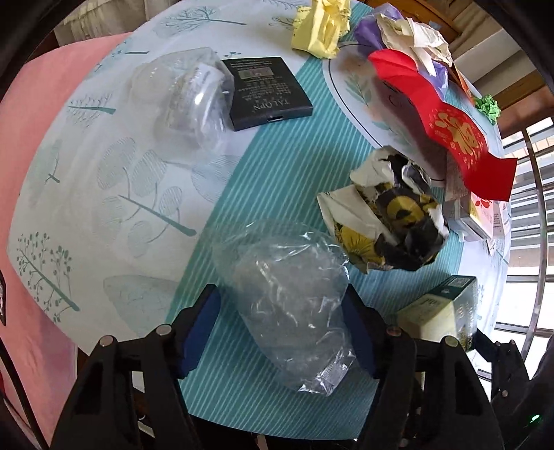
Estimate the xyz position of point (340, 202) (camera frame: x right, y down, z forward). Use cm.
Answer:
(3.7, -1.8, 11.9)

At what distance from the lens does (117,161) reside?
0.393 feet

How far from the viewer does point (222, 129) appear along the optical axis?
13.4cm

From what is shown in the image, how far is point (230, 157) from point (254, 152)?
0.017m

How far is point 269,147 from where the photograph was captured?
137 mm

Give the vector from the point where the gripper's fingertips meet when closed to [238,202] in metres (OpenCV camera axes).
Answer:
(-0.024, -0.055, 0.000)

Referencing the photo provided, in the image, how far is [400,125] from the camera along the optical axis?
6.27 inches

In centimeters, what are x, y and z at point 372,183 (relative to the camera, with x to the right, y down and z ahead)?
(5.2, -2.8, 10.6)

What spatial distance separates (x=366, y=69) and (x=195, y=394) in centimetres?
33.3

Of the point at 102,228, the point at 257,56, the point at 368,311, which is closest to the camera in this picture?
the point at 368,311

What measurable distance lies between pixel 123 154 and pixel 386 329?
7.62 inches

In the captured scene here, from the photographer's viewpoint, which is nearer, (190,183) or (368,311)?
(368,311)

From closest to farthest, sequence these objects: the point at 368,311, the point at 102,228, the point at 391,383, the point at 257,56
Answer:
the point at 391,383
the point at 368,311
the point at 102,228
the point at 257,56

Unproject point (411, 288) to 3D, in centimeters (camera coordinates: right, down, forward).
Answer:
(10.9, 4.4, 14.5)

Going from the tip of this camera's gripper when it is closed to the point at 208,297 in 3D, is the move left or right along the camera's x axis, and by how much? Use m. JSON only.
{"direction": "left", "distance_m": 0.033}

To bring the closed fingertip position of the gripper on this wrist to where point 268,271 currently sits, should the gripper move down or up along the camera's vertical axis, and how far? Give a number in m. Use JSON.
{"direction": "up", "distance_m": 0.018}

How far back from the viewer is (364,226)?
10.5 cm

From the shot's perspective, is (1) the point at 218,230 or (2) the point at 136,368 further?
(1) the point at 218,230

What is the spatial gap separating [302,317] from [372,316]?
31 mm

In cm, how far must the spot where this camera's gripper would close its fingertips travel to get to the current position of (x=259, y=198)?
5.8

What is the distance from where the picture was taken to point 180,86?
0.304ft

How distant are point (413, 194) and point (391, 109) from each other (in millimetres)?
128

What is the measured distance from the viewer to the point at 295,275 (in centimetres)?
9.5

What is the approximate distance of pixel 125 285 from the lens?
0.114 m

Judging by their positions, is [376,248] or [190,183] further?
[190,183]

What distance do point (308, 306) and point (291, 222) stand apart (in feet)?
0.189

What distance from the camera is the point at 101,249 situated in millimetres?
113
